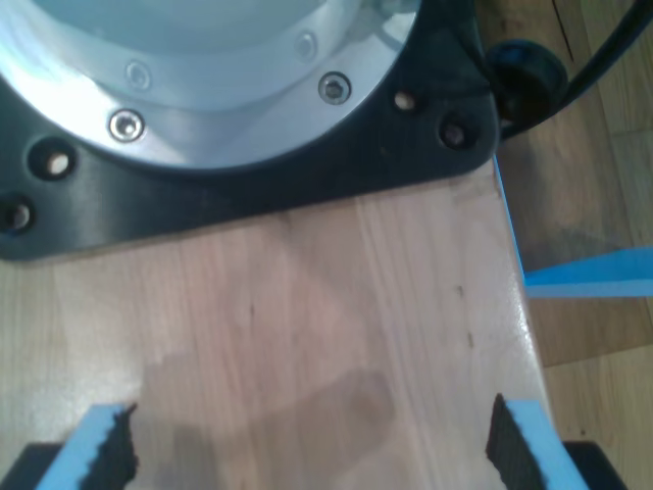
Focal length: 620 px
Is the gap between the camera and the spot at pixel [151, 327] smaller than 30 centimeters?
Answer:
yes
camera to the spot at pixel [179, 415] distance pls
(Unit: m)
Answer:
0.169 meters
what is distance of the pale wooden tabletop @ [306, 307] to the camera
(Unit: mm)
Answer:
174 millimeters
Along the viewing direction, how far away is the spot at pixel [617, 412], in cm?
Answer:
107.4 centimeters
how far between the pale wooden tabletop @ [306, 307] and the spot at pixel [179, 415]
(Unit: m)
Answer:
0.045 meters
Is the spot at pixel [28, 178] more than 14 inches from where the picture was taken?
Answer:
no
